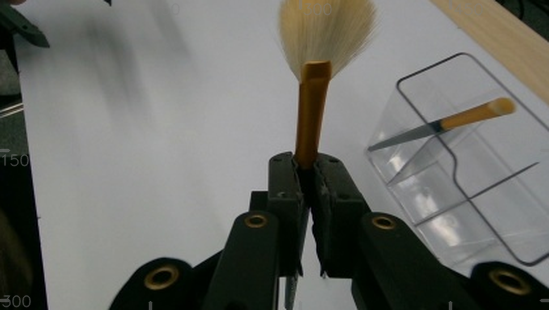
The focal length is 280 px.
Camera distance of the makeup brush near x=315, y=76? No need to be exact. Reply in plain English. The camera is separated from the makeup brush near x=315, y=76 by 3 in.
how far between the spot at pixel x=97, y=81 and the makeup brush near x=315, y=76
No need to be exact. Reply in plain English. The Euclidean distance from the spot at pixel x=97, y=81 to the makeup brush near x=315, y=76 measures 13 in.
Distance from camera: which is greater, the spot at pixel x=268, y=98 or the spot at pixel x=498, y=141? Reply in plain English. Looking at the spot at pixel x=268, y=98 and the spot at pixel x=498, y=141, the one further back is the spot at pixel x=268, y=98.
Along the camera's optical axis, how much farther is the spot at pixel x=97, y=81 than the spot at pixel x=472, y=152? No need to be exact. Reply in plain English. Relative to the spot at pixel x=472, y=152, the spot at pixel x=97, y=81 is further back by 4 in.
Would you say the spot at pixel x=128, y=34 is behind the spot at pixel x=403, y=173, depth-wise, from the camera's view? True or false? True.
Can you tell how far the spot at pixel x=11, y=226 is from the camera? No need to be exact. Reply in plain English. From where the picture was taken, the spot at pixel x=11, y=226 is about 14 in away.
